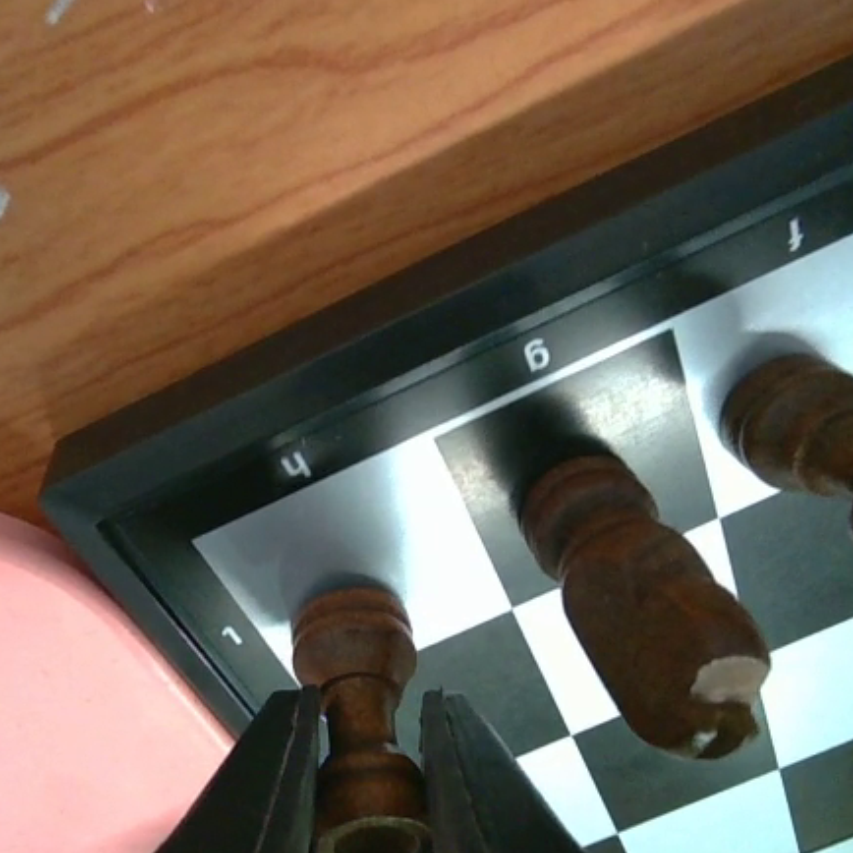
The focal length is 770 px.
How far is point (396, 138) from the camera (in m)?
0.09
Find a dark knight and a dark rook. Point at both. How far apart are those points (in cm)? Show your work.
Dark knight: at (641, 594), depth ≈ 7.8 cm
Dark rook: at (352, 633), depth ≈ 9.9 cm
Offset across the image ≈ 3.1 cm
Depth offset = 9.9 - 7.8 = 2.1 cm
Total distance = √(offset across the image² + depth offset²) = √(3.1² + 2.1²) = 3.7 cm
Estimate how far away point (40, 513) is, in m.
0.11
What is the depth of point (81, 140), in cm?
8.7
